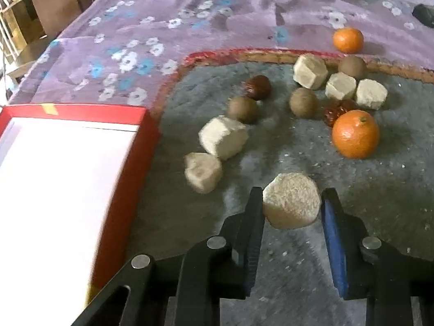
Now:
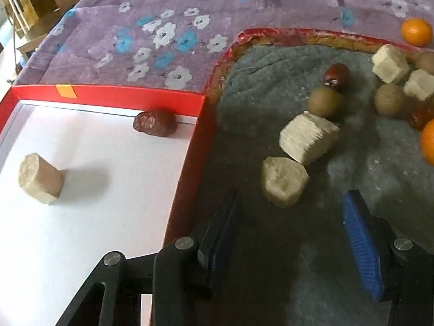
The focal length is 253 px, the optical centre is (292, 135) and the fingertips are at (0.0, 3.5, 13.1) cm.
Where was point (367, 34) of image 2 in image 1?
[295, 48]
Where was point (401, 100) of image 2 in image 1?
[310, 101]
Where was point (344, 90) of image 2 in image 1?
[264, 97]
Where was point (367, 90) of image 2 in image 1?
[284, 95]
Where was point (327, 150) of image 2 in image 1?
[242, 148]
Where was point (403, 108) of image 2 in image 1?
[314, 108]
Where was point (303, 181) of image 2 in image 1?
[214, 170]
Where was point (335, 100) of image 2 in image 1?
[248, 105]
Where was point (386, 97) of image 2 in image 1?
[296, 99]
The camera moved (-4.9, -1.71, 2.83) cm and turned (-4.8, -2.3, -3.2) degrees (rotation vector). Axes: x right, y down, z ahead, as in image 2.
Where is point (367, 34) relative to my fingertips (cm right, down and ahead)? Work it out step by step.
Match in image 1: (295, 48)
Lens distortion: too large to triangulate
Depth: about 21.8 cm
Right of the camera: about 7.1 cm
Down from the camera: about -9.5 cm
Offset = (right, down, depth) - fingertips = (7.1, -9.5, 21.8) - (0.0, 3.5, 13.1) = (7.1, -13.0, 8.7) cm
Between the fingers? no
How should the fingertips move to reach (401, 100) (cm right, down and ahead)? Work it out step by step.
Match in image 1: (310, 101)
Lens distortion: too large to triangulate
Depth: about 15.7 cm
Right of the camera: about 7.3 cm
Down from the camera: about -2.3 cm
Offset = (right, down, depth) - fingertips = (7.3, -2.3, 15.7) - (0.0, 3.5, 13.1) = (7.3, -5.8, 2.6) cm
Between the fingers? no
